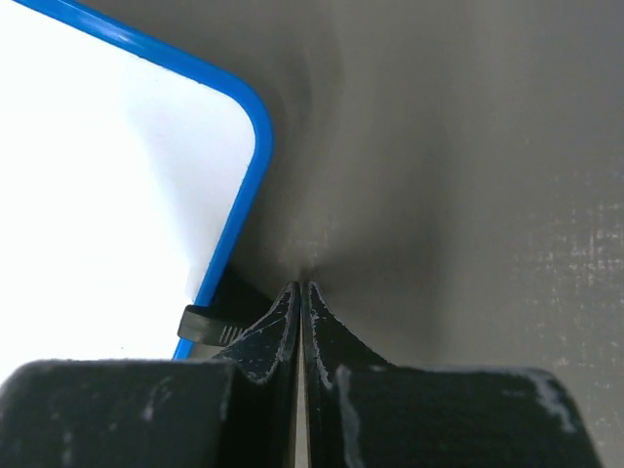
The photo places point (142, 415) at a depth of 3.2 centimetres.
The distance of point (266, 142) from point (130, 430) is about 10.8 centimetres.
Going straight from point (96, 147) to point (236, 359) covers 9.0 centimetres.
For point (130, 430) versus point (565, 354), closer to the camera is point (130, 430).
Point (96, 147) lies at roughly 12.5 centimetres from the camera.
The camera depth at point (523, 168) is 11.7 centimetres.
